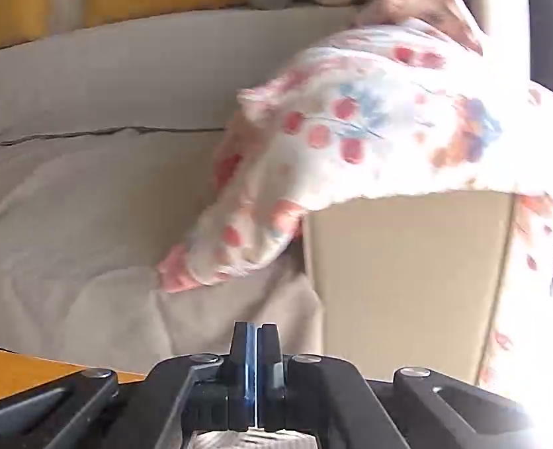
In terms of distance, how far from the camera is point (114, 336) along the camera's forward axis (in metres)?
0.670

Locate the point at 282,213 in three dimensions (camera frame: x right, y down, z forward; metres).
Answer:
(0.006, -0.010, 0.487)

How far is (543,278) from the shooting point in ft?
1.944

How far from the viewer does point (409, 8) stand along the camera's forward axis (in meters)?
0.583

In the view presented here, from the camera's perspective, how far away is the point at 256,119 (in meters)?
0.542

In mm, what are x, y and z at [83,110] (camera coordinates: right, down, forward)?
(-526, -313, 1252)

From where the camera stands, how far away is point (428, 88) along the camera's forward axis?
46.3cm

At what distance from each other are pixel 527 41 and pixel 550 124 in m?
0.366

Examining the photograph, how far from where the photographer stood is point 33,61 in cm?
125.8

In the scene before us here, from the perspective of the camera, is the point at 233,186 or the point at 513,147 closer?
the point at 513,147

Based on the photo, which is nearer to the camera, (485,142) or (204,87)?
(485,142)

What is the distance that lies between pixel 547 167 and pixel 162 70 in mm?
976

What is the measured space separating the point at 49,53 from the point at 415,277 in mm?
1190

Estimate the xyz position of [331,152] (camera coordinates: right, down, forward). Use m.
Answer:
(0.052, -0.068, 0.465)

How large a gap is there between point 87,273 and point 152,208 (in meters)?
0.171

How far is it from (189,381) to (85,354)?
683 mm

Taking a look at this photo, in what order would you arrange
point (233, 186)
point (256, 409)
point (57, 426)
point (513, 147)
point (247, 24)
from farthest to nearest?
point (247, 24) → point (233, 186) → point (513, 147) → point (256, 409) → point (57, 426)

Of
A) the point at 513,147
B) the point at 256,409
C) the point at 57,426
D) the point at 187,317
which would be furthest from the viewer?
the point at 187,317

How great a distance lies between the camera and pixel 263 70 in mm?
1104

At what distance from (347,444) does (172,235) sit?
68.3cm

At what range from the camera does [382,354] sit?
0.620 metres

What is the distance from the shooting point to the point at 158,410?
7.3cm

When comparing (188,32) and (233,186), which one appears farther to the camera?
(188,32)
